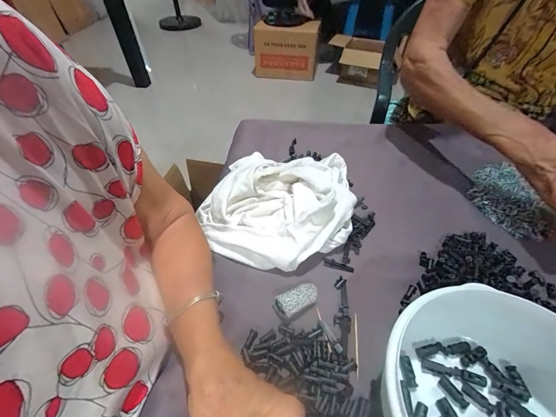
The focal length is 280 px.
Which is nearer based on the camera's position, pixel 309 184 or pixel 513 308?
pixel 513 308

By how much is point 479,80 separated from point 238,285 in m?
0.53

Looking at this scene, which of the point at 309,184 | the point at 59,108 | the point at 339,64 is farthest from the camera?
the point at 339,64

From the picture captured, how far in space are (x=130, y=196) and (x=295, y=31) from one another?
1743 mm

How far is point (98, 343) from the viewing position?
0.19 metres

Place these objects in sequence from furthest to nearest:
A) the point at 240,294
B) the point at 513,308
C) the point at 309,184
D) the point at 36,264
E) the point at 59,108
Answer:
the point at 309,184 → the point at 240,294 → the point at 513,308 → the point at 59,108 → the point at 36,264

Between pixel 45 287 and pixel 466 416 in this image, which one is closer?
pixel 45 287

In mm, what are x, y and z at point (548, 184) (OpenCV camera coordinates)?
(304, -27, 312)

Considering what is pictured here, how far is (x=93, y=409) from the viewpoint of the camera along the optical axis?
192mm

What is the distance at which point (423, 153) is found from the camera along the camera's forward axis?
477 millimetres

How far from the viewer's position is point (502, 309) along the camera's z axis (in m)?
0.23

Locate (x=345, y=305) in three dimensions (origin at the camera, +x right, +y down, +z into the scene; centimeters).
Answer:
(7.1, 10.3, 29.5)

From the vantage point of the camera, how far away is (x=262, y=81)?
2.44 meters

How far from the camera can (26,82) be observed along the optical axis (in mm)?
162

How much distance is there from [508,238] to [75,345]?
448mm

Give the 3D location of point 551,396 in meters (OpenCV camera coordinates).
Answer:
(0.234, 0.161, 0.238)

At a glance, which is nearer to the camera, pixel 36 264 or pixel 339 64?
pixel 36 264

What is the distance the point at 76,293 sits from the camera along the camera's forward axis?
0.573ft

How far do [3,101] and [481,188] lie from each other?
0.51 metres

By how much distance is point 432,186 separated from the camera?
17.18 inches

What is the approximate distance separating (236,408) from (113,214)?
0.571 feet

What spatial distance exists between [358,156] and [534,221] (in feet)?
0.86

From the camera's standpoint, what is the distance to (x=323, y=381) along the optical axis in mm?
248
